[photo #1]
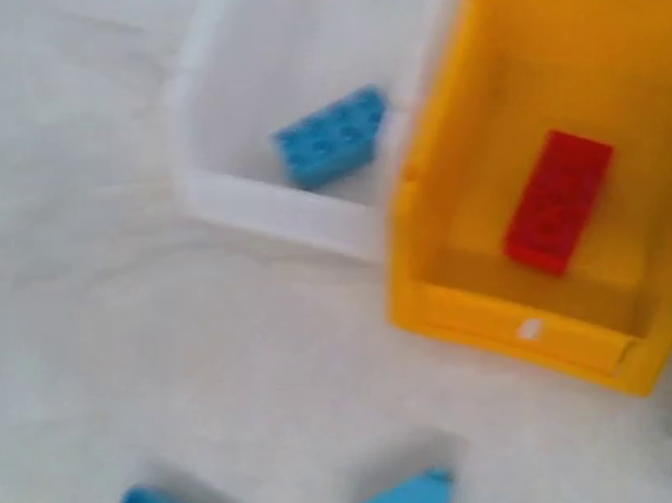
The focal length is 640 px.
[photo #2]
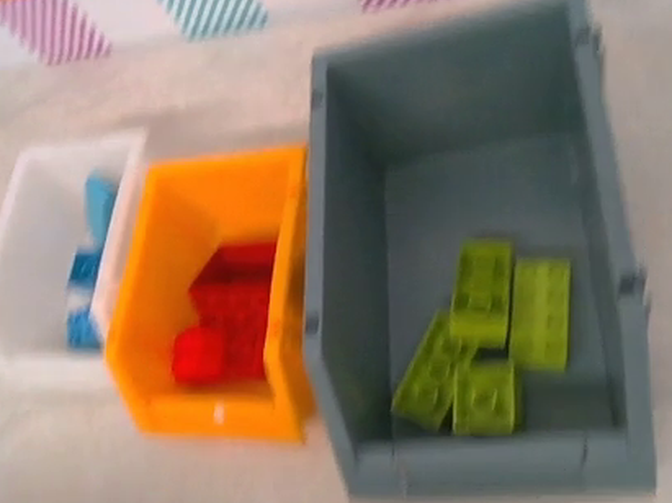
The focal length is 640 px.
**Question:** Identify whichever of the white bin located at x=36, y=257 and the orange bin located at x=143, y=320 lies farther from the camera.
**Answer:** The white bin lies farther out.

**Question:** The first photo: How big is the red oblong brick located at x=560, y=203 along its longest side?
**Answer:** About 68mm, I think.

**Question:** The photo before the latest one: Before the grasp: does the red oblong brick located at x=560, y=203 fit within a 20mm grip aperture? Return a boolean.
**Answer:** false

